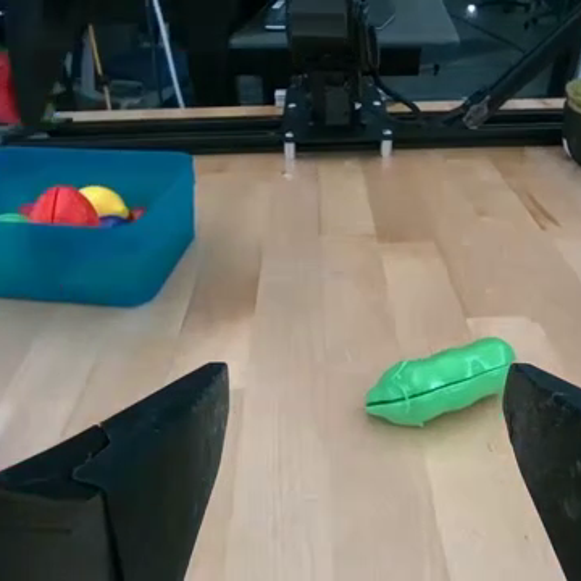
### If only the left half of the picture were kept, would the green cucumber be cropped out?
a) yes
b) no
a)

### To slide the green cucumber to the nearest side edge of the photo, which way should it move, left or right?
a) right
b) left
a)

